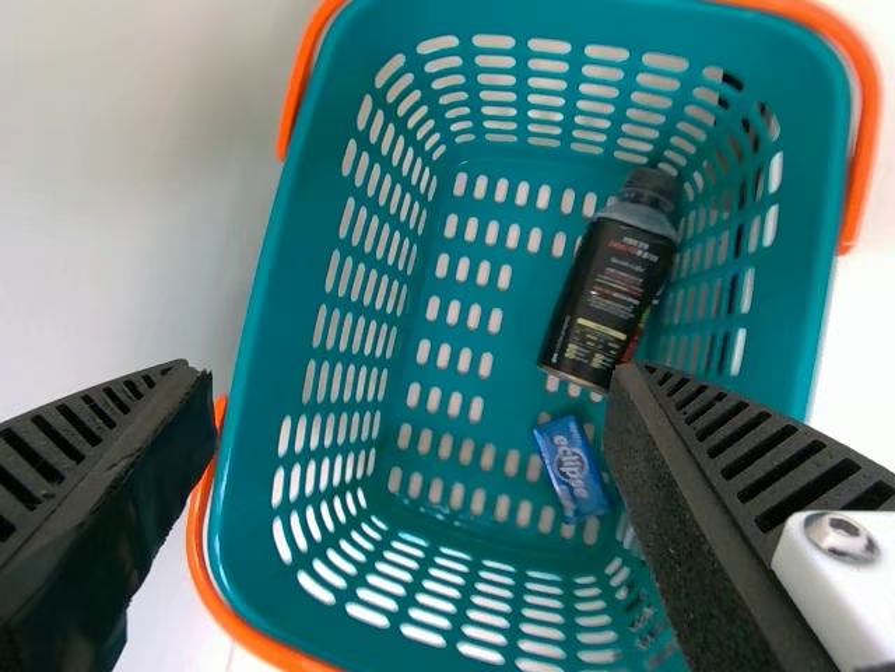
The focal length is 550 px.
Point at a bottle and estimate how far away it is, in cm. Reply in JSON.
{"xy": [613, 286], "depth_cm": 37.6}
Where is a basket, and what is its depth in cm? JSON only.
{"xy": [259, 380], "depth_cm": 27.8}
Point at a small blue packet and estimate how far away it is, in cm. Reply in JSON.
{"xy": [572, 466], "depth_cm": 41.3}
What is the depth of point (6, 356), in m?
0.400
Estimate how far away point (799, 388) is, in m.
0.230
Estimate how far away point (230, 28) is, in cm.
38.9
